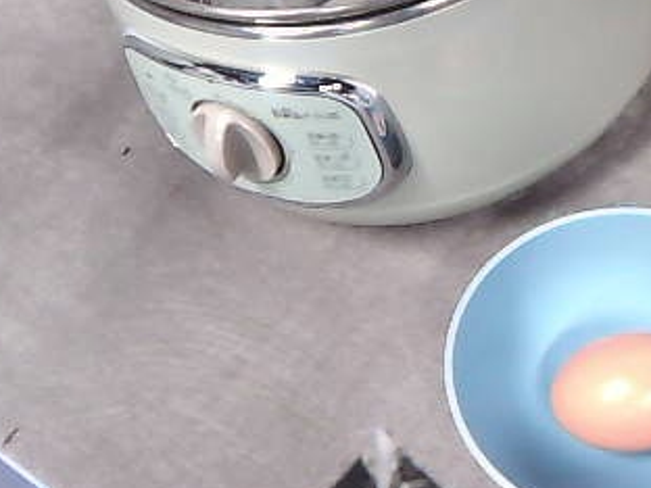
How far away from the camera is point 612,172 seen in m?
0.417

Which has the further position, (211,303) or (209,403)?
(211,303)

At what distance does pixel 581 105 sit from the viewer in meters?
0.371

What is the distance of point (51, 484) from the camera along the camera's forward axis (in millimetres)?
411

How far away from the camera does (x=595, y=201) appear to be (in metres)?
0.411

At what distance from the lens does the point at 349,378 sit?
398 mm

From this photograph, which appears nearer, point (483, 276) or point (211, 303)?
point (483, 276)

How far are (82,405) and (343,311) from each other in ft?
0.409

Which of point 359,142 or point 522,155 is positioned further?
point 522,155

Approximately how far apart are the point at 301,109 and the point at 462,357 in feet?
0.347

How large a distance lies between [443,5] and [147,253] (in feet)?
0.706

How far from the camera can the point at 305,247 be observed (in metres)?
0.441

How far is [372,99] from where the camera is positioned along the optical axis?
0.335 metres

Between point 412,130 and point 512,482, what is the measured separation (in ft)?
0.434

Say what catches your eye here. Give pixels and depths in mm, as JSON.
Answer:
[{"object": "small reddish-tan oval egg", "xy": [635, 391], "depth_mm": 323}, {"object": "plate", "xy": [505, 403], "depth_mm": 346}]

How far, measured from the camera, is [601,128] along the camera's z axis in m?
0.394

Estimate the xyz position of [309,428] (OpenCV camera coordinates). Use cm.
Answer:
(-0.7, 7.7, 39.0)

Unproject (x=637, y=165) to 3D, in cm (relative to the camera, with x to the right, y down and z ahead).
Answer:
(13.9, -3.5, 41.5)
